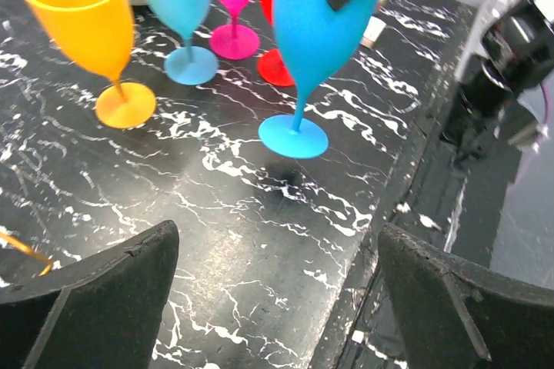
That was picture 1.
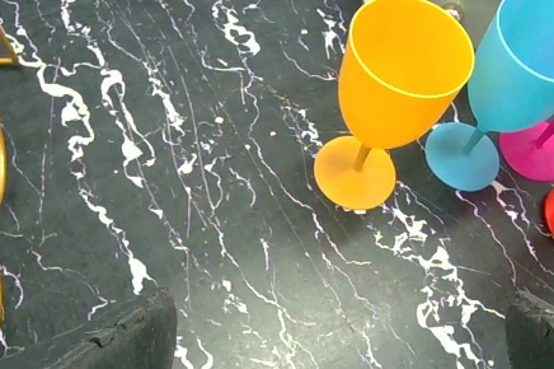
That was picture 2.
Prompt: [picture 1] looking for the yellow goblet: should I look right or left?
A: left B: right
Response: A: left

